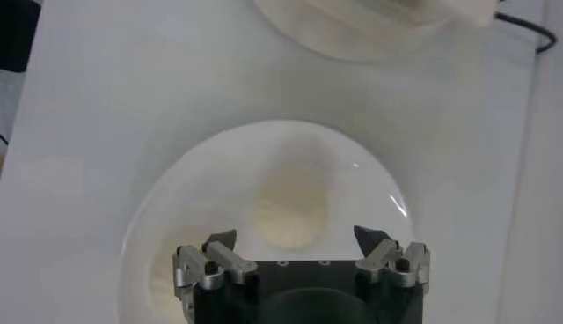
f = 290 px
- Could you figure out which of pixel [530, 227] and pixel [294, 48] is farther away?
- pixel [530, 227]
- Could you figure out which of pixel [549, 111] and pixel [215, 229] is farther away?
- pixel [549, 111]
- distance from camera to the baozi near [290, 210], in centimeters?
- 30.8cm
- If I'm looking through this camera, how far away is the plate near [352, 202], in centimeters?
- 32.3cm
- So how far away from us is pixel [195, 141] in this picture, in centimeters?
- 28.8cm
- What's the camera depth reading for pixel [7, 187], in centimeters?
- 24.7cm
- Q: distance between the baozi near [290, 210] and pixel [215, 229], in centimeters?
- 7.9cm
- How far back from the lens is pixel [306, 226], in centimeters?
- 31.3cm
